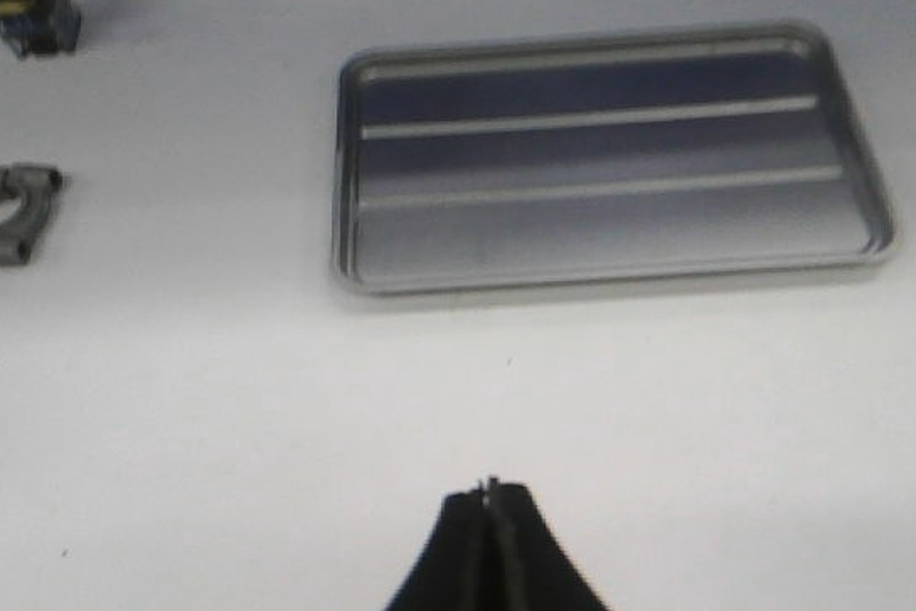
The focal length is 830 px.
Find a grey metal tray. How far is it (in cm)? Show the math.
Location: (704, 150)
Endpoints: (337, 175), (864, 140)
Size in pixels = √((864 - 337)² + (175 - 140)²) = 528 px
Actual size ≈ 23.7 cm
Depth = focal length × actual size / size in pixels = 830 × 23.7 / 528 = 37.3 cm
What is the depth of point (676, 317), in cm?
33.8
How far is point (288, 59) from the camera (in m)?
0.425
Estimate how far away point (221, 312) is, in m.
0.349
